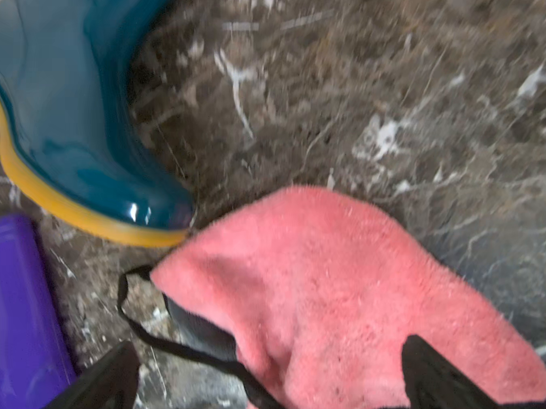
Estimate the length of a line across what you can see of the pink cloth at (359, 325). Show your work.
Real span ≈ 12.9 cm
Edges: (284, 405), (428, 253)
Apparent span = √((428 − 284)² + (405 − 253)²) = 209 px
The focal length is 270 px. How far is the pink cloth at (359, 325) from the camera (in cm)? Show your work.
Depth = focal length × real span ÷ apparent span = 270 × 12.9 ÷ 209 = 16.7 cm
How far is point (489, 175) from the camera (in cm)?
17.6
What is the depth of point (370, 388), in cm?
17.4
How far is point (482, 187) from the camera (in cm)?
17.7
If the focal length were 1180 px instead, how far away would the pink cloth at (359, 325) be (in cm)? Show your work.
Depth = focal length × real span ÷ apparent span = 1180 × 12.9 ÷ 209 = 72.8 cm
